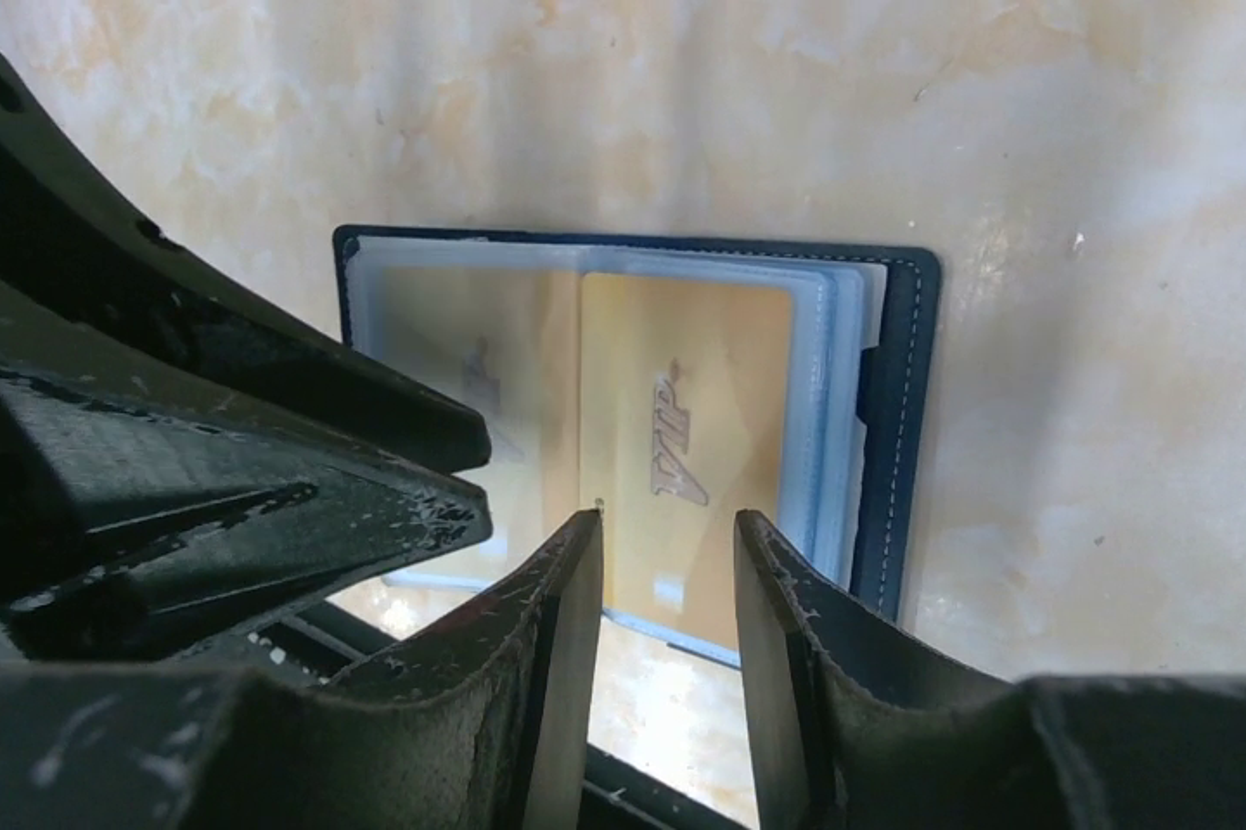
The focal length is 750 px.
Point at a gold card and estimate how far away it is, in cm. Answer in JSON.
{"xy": [684, 341], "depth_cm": 16.8}
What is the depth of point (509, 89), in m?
0.20
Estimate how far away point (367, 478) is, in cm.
14.3
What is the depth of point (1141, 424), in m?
0.14
